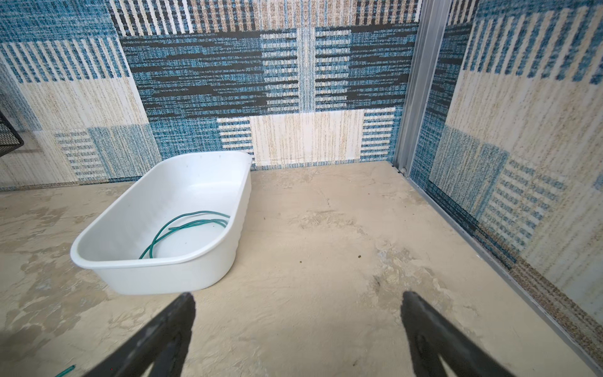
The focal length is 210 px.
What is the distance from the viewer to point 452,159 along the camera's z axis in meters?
0.38

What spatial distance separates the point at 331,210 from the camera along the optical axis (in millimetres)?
351

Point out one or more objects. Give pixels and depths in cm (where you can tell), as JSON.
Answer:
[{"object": "white tub", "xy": [182, 277], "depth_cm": 21.4}, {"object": "teal-green cable", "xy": [195, 223]}]

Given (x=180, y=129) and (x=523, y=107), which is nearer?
(x=523, y=107)

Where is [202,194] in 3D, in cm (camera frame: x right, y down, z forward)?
(-17.9, 1.5, 39.5)

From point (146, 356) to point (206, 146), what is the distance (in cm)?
46.9

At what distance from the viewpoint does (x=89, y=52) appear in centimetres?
38.7

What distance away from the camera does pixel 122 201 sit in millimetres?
280

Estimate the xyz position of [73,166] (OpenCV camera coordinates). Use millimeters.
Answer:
(-507, -41, 476)

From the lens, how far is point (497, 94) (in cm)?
29.2

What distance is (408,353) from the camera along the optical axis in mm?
186

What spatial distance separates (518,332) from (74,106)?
0.75 m

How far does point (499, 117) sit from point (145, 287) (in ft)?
1.58

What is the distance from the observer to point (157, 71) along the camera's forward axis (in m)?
0.41

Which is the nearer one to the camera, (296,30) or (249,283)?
(249,283)

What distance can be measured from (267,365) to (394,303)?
0.449 ft

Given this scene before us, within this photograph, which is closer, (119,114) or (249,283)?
(249,283)

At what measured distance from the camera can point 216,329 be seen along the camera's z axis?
20.8 cm
